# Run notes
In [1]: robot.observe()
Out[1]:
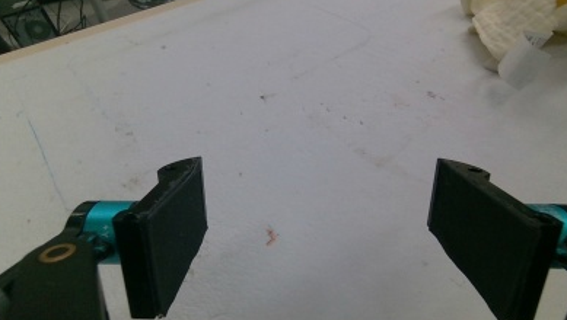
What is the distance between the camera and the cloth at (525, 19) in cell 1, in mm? 285 millimetres.
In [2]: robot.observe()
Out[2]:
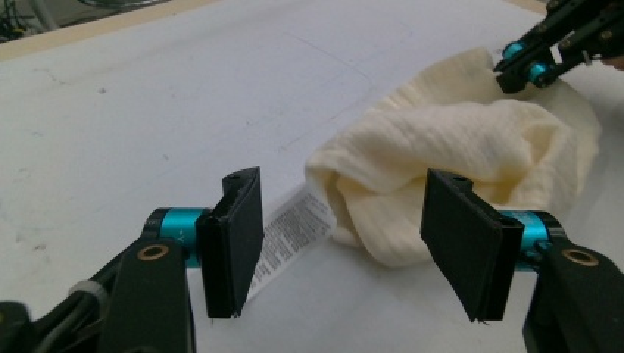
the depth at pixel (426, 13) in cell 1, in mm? 381 millimetres.
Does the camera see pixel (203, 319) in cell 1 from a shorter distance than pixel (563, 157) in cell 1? Yes.
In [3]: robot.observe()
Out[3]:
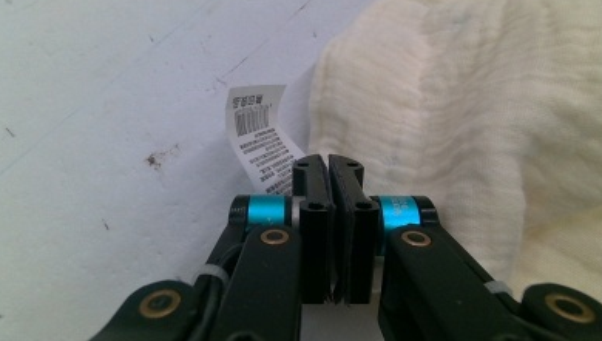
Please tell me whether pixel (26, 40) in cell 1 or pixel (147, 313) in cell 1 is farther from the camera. Pixel (26, 40) in cell 1.
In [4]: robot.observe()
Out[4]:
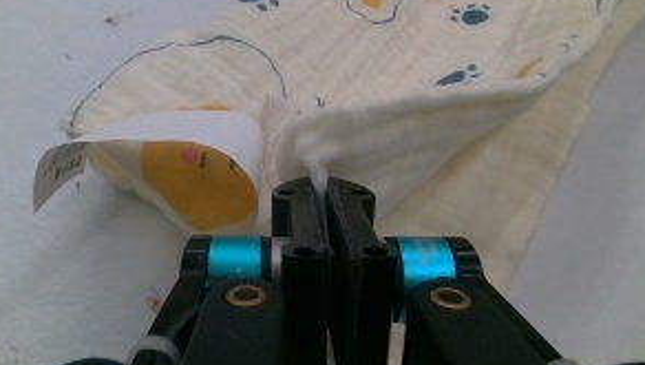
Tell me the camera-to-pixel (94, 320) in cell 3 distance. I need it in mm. 101 millimetres.
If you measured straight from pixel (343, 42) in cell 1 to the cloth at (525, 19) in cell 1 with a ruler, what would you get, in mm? 167 millimetres.
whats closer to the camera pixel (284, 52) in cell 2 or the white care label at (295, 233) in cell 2 The white care label at (295, 233) in cell 2.
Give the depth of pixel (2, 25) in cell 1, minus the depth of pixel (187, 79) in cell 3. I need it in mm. 1183 millimetres.
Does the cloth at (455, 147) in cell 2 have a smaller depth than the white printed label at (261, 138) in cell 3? No.
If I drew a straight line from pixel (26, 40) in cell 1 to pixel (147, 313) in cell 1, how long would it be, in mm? 1736 millimetres.
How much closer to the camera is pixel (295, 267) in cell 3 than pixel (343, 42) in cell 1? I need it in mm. 279 millimetres.
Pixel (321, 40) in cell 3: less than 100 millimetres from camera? No.
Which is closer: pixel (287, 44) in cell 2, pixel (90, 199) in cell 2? Pixel (90, 199) in cell 2.
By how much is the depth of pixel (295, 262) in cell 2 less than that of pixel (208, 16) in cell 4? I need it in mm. 29 millimetres.
